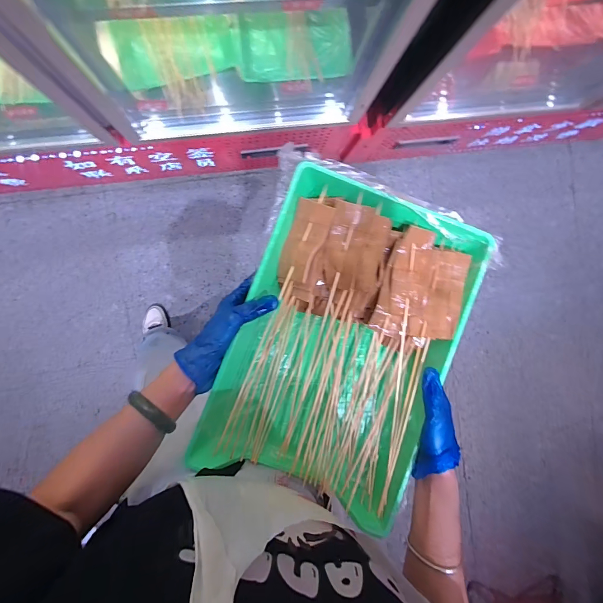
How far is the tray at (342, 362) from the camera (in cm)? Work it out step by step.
Edge pixels: (400, 197), (294, 475)
Real size ≈ 37.7 cm
Apparent size = √((400 - 294)² + (475 - 197)²) = 298 px
Focal length ≈ 360 px
Depth = focal length × real size / apparent size = 360 × 37.7 / 298 = 45.5 cm
